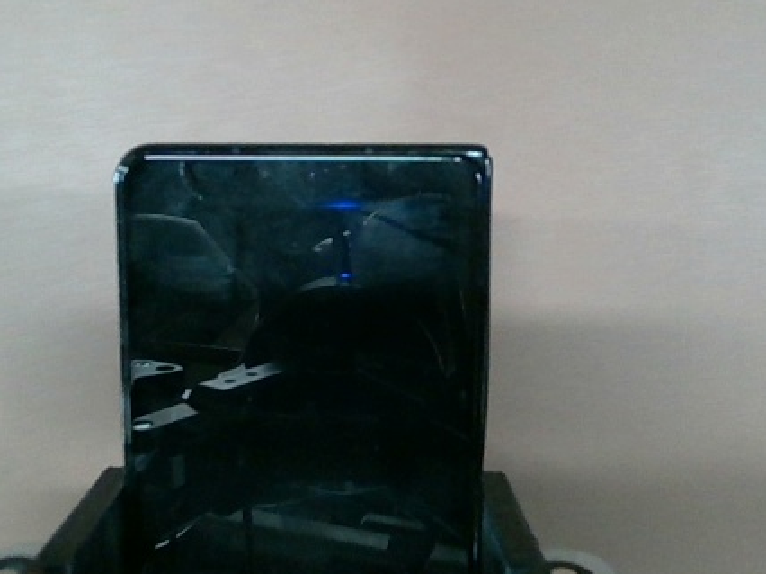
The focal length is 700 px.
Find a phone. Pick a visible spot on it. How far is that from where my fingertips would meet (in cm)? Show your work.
Where the fingertips would meet: at (305, 498), depth ≈ 16.4 cm
Phone: at (304, 281), depth ≈ 12.8 cm
Ahead = object depth − fingertip depth = 12.8 − 16.4 = -3.6 cm
Right of the fingertips ≈ 0.2 cm
Down from the fingertips ≈ -5.4 cm
Distance = √(ahead² + right² + down²) = √((-3.6)² + 0.2² + (-5.4)²) = 6.5 cm
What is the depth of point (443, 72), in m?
0.19
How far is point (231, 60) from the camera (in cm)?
18.4
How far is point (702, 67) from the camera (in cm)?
19.8
